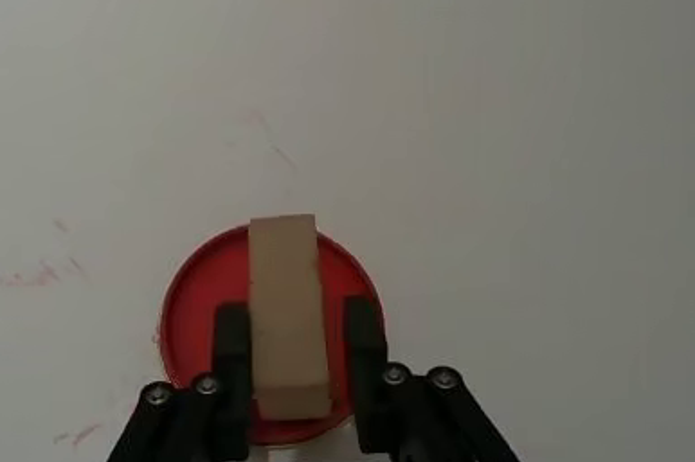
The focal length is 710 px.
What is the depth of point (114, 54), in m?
0.270
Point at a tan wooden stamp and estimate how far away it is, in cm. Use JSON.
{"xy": [288, 319], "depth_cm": 17.2}
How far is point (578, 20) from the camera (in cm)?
29.5
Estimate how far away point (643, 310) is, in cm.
23.9
